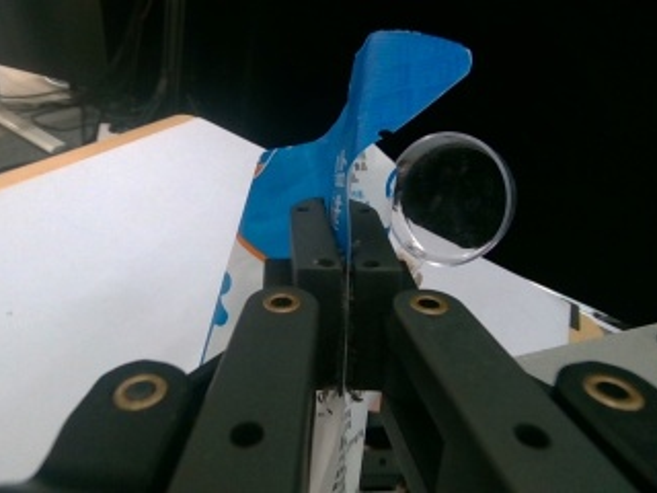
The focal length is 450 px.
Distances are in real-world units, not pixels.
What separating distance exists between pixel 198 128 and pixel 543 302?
1.505 ft

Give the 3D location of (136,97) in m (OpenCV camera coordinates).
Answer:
(-0.768, -0.595, 1.724)

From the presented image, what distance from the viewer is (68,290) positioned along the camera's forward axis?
32.0cm

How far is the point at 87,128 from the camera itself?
5.729ft

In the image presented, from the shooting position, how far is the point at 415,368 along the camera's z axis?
0.069 m

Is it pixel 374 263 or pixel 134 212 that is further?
pixel 134 212

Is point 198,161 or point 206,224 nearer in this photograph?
point 206,224

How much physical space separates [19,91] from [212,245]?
6.360 feet

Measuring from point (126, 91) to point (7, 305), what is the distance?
5.506 ft

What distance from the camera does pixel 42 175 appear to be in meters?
0.414

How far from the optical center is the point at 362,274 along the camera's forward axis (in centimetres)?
8.6

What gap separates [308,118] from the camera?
1.464m

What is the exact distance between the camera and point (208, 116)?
1.603 metres

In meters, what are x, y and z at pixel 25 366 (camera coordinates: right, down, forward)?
(-0.191, 0.076, 0.267)

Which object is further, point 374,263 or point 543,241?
point 543,241

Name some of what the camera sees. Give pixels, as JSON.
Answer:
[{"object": "blue film", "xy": [345, 175]}]

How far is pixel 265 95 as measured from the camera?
1478 mm

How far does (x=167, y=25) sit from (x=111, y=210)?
1.230 metres
